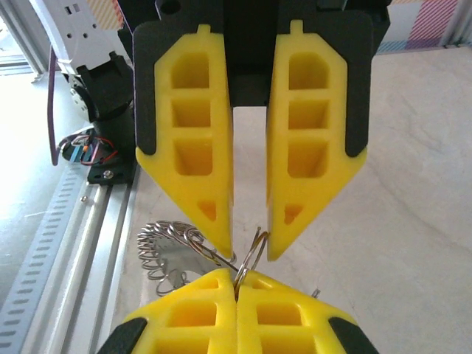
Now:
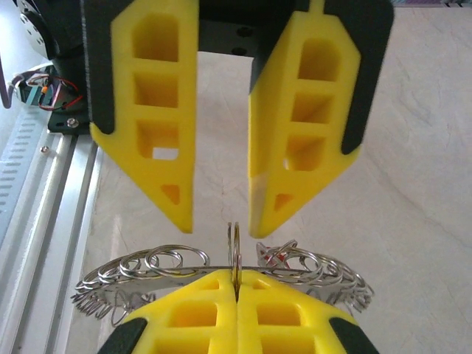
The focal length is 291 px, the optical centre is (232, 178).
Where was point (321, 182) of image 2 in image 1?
moved
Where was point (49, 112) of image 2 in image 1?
[89, 167]
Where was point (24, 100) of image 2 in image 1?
[68, 158]
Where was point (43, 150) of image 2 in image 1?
[82, 200]
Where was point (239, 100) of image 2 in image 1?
[255, 145]
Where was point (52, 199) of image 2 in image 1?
[90, 242]
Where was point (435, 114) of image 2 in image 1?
[447, 144]
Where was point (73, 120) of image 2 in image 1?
[109, 172]
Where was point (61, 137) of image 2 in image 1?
[98, 188]
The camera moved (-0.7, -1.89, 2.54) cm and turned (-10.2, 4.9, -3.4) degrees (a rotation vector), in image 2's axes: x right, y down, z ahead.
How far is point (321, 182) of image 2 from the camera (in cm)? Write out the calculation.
Same point in image 1: it moved, so can't triangulate
Depth by eye: about 8.5 cm
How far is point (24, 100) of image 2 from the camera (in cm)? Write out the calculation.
Same point in image 1: (68, 158)
Lens distortion: small
Without the rotation = (68, 158) rotated by (10.2, -4.9, 3.4) degrees = (30, 91)
Shift in y = 91 - 100 = -9 px, too small to triangulate
Depth by eye: about 41.7 cm
